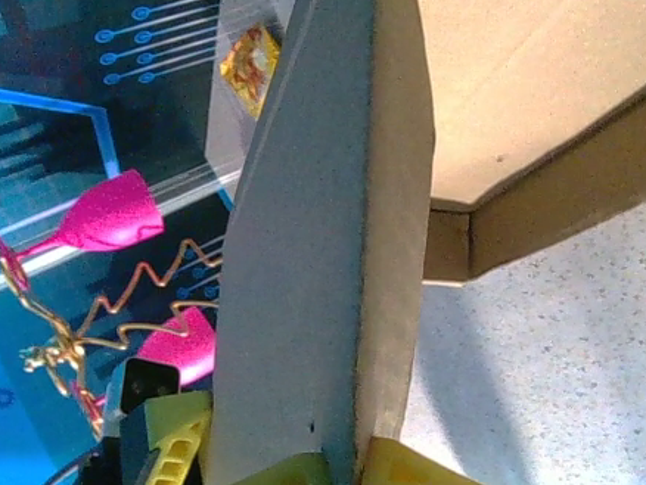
(1) how much farther is the surface at (8, 398) compared to the surface at (509, 392)
I need it in cm. Roughly is fine. Say it as you would aloud.
Solution: Thirty-eight centimetres.
(2) Depth of the surface at (322, 325) from the viewer (cm)? Roughly is fine. Say it as you would aloud.
Solution: Ten centimetres.
(3) camera to the surface at (617, 142) distance pls
I need it in cm. Roughly is fine. Say it as you would aloud.
Solution: Twenty-six centimetres.
(4) How much distance lies between the surface at (8, 398) and the surface at (323, 317), point to point (cm)? Roughly is fine. Say it as you would aloud.
Solution: Ninety centimetres.
